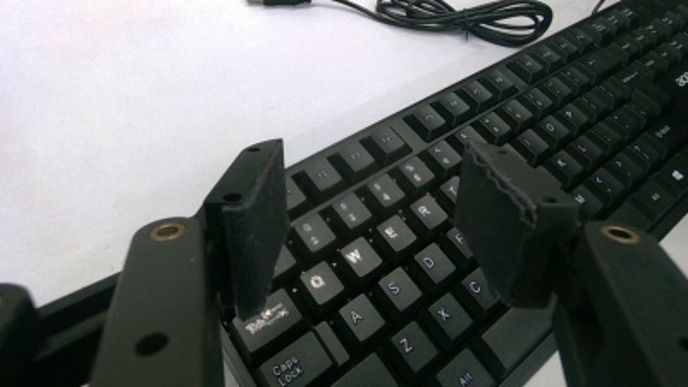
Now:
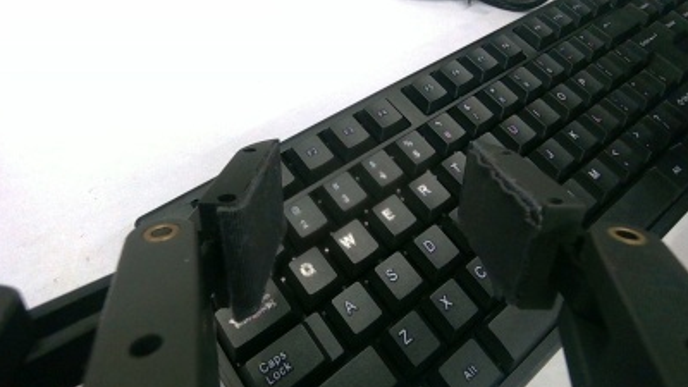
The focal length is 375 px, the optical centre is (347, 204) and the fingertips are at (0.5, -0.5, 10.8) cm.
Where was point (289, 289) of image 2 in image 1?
[300, 299]
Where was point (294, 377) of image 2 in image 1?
[305, 380]
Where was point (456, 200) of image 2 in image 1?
[453, 220]
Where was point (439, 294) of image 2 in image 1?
[437, 307]
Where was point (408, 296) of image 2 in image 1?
[409, 308]
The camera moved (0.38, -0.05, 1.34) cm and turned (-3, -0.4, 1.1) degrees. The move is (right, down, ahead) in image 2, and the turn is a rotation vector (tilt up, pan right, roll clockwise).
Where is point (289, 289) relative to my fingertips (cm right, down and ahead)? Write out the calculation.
Match in image 1: (300, 299)
Lens distortion: small
With the camera's turn undone = (300, 299) rotated by (3, 0.4, -1.1) degrees = (305, 279)
Parallax in x = 305 - 289 = 16 px
Pixels from centre = 305 - 347 = -42 px
Depth = (focal length · move right - pixels from centre · move ahead) / parallax = (375 · 0.38 - (-42) · 1.34) / 16 = (142.5 - (-56.28)) / 16 = 198.78 / 16 = 12.4 cm
Right of the camera = (x - centre x) · depth / focal length = (289 - 347) · 12.4 / 375 = -1.9 cm
Down from the camera = (y - centre y) · depth / focal length = (289 - 204) · 12.4 / 375 = 2.8 cm
From the fingertips = (right, down, depth) - fingertips = (-1.9, 2.8, 12.4) - (0.5, -0.5, 10.8) = (-2.4, 3.3, 1.6) cm
Between the fingers? no
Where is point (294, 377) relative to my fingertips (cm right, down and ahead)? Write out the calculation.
Match in image 1: (305, 380)
Lens distortion: small
With the camera's turn undone = (305, 380) rotated by (3, 0.4, -1.1) degrees = (312, 357)
Parallax in y = 357 - 377 = -20 px
Pixels from centre = 357 - 204 = 153 px
Depth = (focal length · move down - pixels from centre · move ahead) / parallax = (375 · (-0.05) - 153 · 1.34) / (-20) = (-18.75 - 205.02) / (-20) = -223.77 / (-20) = 11.2 cm
Right of the camera = (x - centre x) · depth / focal length = (294 - 347) · 11.2 / 375 = -1.6 cm
Down from the camera = (y - centre y) · depth / focal length = (377 - 204) · 11.2 / 375 = 5.2 cm
From the fingertips = (right, down, depth) - fingertips = (-1.6, 5.2, 11.2) - (0.5, -0.5, 10.8) = (-2.1, 5.7, 0.4) cm
Between the fingers? no
